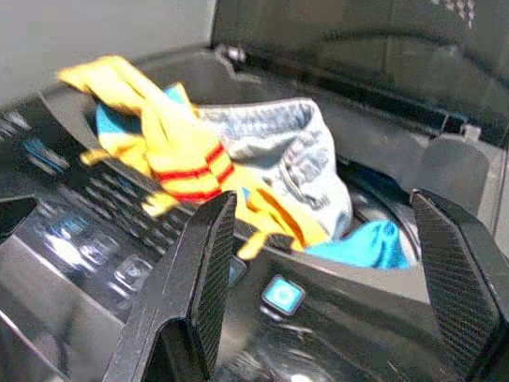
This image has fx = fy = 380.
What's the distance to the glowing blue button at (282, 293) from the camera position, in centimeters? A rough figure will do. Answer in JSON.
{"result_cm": 19}
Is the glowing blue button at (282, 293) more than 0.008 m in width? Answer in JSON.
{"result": true}
